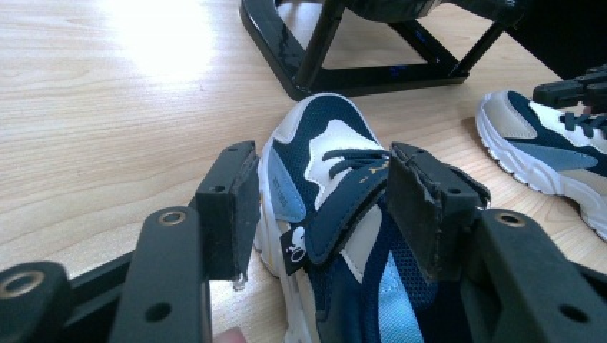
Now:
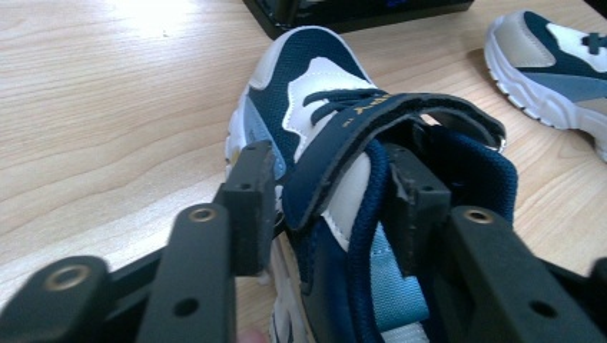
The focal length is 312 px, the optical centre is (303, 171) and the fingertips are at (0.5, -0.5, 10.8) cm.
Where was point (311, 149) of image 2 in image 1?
[331, 198]
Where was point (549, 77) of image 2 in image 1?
[533, 148]
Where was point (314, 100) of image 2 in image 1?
[332, 157]
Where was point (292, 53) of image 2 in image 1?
[313, 115]
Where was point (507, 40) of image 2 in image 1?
[495, 114]
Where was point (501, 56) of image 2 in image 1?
[491, 127]
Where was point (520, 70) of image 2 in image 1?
[507, 140]
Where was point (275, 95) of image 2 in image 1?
[298, 149]
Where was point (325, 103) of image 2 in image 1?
[341, 160]
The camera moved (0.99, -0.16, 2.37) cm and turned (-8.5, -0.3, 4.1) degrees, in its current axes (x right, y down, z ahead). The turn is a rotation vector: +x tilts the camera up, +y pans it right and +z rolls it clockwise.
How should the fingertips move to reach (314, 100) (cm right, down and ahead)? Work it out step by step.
In image 1: (332, 157)
Lens distortion: small
With the camera's turn undone = (332, 157) rotated by (8.5, 0.3, -4.1) degrees = (331, 108)
Shift in x = 331 - 314 = 17 px
Pixels from centre = 331 - 303 = 28 px
Depth = (focal length × move right - pixels from centre × move ahead) / shift = (312 × 0.99 - 28 × 2.37) / 17 = (308.88 - 66.36) / 17 = 242.52 / 17 = 14.3 cm
Right of the camera = (x - centre x) × depth / focal length = (314 - 303) × 14.3 / 312 = 0.5 cm
Down from the camera = (y - centre y) × depth / focal length = (100 - 171) × 14.3 / 312 = -3.3 cm
Offset = (right, down, depth) - fingertips = (0.5, -3.3, 14.3) - (0.5, -0.5, 10.8) = (0.0, -2.8, 3.5) cm
If I closed now, would that point be between the fingertips? no
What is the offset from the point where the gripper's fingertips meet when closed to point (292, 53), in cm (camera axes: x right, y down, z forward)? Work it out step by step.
In image 1: (313, 115)
Lens distortion: small
With the camera's turn undone = (313, 115) rotated by (8.5, 0.3, -4.1) degrees = (309, 65)
Shift in x = 309 - 292 = 17 px
Pixels from centre = 309 - 303 = 6 px
Depth = (focal length × move right - pixels from centre × move ahead) / shift = (312 × 0.99 - 6 × 2.37) / 17 = (308.88 - 14.22) / 17 = 294.66 / 17 = 17.3 cm
Right of the camera = (x - centre x) × depth / focal length = (292 - 303) × 17.3 / 312 = -0.6 cm
Down from the camera = (y - centre y) × depth / focal length = (53 - 171) × 17.3 / 312 = -6.5 cm
Offset = (right, down, depth) - fingertips = (-0.6, -6.5, 17.3) - (0.5, -0.5, 10.8) = (-1.1, -6.0, 6.5) cm
If I closed now, would that point be between the fingertips? no
